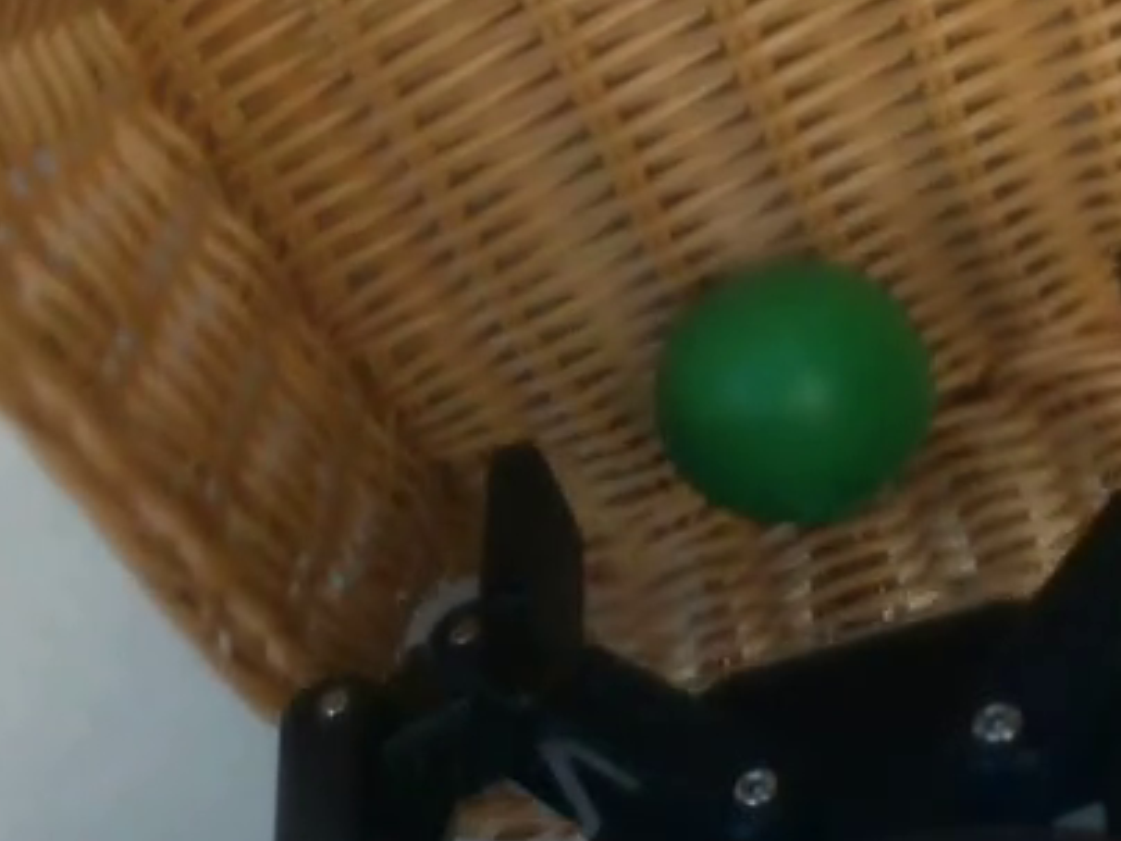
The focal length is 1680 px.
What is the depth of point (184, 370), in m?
0.271
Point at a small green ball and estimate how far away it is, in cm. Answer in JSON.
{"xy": [797, 395], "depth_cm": 27.2}
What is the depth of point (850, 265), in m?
0.292
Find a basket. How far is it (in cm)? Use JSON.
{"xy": [292, 209], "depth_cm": 28.4}
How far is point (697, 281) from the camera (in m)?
0.293
